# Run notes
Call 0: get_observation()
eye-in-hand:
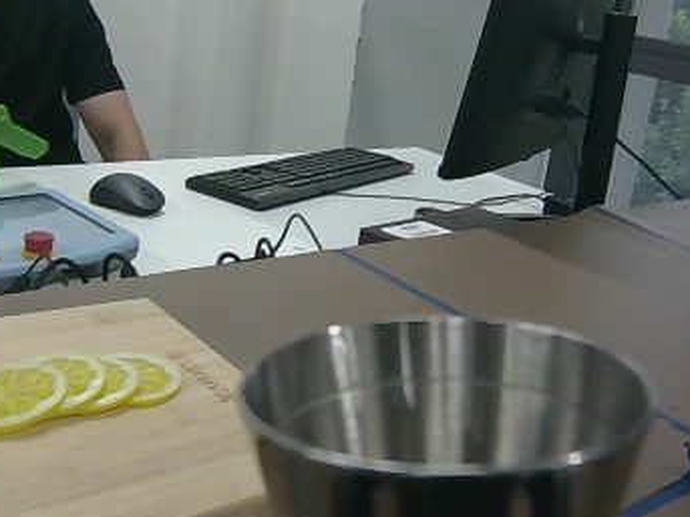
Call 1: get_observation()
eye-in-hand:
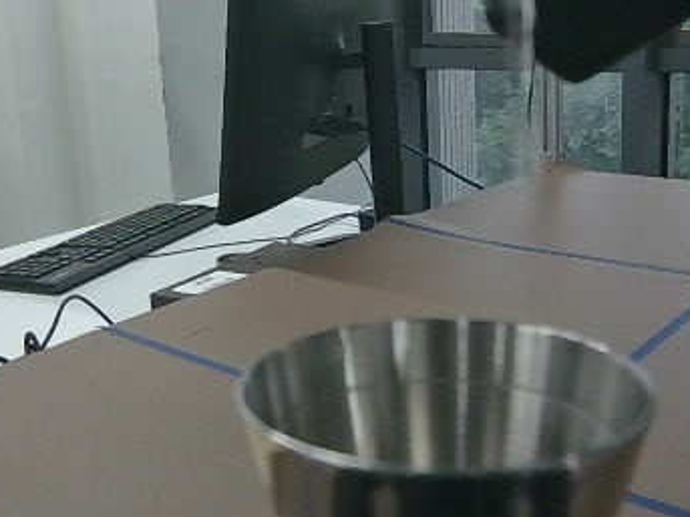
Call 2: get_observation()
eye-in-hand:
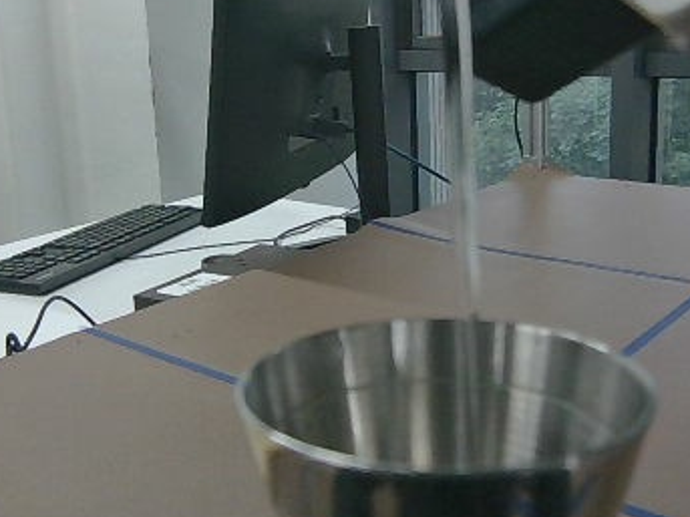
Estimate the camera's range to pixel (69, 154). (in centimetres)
263.0
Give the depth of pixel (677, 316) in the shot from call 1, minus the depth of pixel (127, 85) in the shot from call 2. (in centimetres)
-167.7
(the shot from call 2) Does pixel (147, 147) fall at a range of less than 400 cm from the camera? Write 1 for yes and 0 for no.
1
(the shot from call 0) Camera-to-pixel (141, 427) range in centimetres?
48.7
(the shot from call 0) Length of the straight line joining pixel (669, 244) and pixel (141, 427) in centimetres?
71.9
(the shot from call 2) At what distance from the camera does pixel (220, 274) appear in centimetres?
107.5
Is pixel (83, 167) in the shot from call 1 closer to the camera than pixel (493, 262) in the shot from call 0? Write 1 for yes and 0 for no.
0
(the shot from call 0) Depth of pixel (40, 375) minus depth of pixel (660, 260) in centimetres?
-46.9
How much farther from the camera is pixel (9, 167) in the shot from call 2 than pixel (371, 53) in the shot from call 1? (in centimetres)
157.1
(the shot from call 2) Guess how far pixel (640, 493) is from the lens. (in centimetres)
52.3
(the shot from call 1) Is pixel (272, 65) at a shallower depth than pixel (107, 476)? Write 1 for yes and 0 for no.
0
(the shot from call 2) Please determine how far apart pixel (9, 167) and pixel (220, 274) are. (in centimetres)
187.9
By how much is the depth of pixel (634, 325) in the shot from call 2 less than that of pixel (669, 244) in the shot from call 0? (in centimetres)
25.5
